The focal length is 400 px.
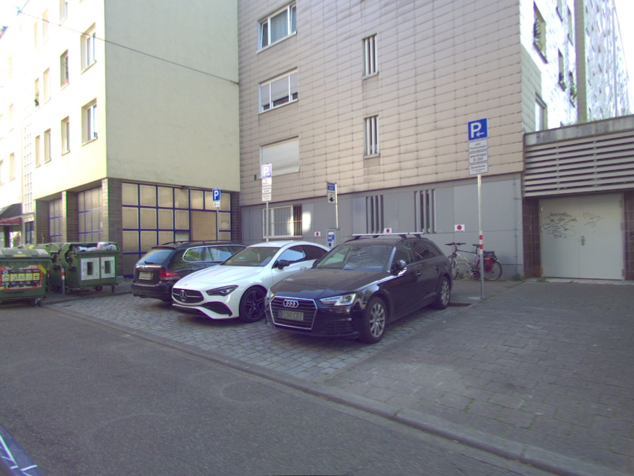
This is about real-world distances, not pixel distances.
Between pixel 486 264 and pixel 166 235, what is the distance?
1190 centimetres

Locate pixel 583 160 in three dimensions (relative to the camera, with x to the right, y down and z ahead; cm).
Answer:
(671, -189, 1006)

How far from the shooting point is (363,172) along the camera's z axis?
14.0m

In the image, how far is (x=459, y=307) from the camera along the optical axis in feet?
26.9

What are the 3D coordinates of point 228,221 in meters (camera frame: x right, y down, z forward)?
(-4.13, -0.75, 18.38)

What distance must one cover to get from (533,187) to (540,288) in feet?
9.49

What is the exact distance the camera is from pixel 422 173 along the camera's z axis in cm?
1252

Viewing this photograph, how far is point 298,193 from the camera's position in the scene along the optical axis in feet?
52.5

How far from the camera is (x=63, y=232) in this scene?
16867mm

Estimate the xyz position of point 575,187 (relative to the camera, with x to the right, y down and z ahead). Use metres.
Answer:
(6.93, -1.31, 10.70)

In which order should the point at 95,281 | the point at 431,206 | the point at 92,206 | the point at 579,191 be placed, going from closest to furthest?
the point at 579,191
the point at 95,281
the point at 431,206
the point at 92,206

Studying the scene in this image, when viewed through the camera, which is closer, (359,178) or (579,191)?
(579,191)

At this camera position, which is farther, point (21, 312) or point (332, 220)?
point (332, 220)

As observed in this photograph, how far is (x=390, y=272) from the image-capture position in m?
6.10

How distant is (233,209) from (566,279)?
13.3 m

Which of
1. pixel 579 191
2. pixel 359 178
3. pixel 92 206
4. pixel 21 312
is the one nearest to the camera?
pixel 21 312

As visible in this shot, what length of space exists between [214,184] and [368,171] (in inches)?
287

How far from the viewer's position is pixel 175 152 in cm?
1601

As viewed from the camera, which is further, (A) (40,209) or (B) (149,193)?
(A) (40,209)

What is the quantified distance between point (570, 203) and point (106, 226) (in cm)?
1470

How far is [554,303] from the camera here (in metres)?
7.51

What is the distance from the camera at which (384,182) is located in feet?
44.1

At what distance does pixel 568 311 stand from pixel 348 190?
876cm
